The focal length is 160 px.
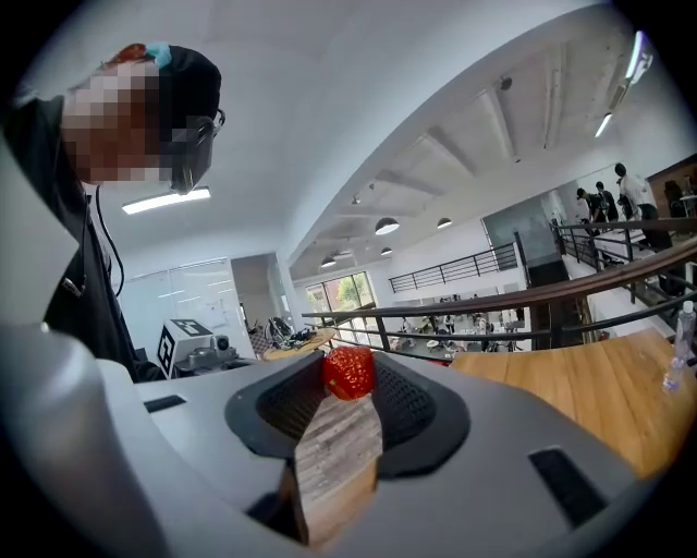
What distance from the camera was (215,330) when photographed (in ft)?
6.76

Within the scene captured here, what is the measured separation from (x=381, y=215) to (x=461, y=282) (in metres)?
3.41

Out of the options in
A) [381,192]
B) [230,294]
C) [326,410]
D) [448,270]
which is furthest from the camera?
[448,270]

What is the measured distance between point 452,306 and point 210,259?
3.19 meters

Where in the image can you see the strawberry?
(350, 371)

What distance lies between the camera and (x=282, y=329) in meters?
1.83

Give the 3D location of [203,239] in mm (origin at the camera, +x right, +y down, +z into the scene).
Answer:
(-2463, -695, 2209)

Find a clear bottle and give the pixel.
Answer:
(679, 352)

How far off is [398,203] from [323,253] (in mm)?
2957

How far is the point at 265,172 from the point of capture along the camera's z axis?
2.16 meters

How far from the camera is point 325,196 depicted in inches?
59.86

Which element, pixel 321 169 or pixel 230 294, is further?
pixel 230 294

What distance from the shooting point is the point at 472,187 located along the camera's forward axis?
3.83m

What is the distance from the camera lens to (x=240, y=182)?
212.4 centimetres

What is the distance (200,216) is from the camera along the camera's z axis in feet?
7.29

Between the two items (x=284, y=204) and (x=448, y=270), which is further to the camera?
(x=448, y=270)

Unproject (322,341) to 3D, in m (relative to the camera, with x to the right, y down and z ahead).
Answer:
(-0.285, 0.660, 1.707)

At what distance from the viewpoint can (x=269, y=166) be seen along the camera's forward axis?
207.4 cm

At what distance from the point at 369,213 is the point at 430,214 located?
92.31 inches
